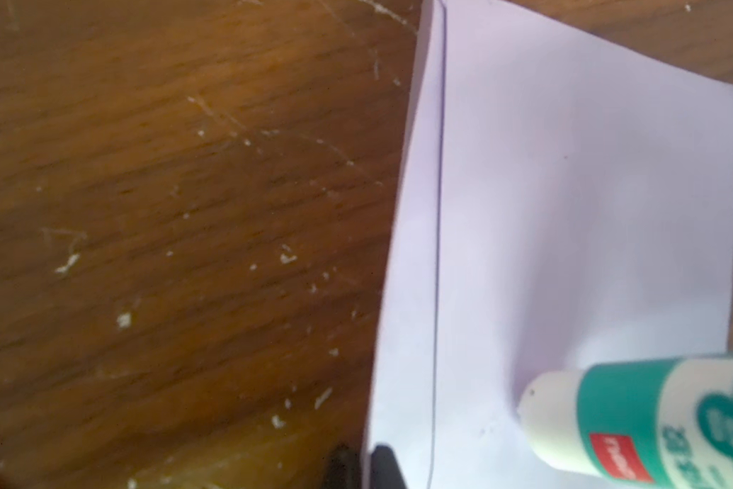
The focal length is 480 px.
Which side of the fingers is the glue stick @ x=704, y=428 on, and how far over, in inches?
2.3 inches right
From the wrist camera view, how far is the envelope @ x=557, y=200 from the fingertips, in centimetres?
7.5 centimetres
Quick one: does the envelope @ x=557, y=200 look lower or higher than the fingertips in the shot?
higher
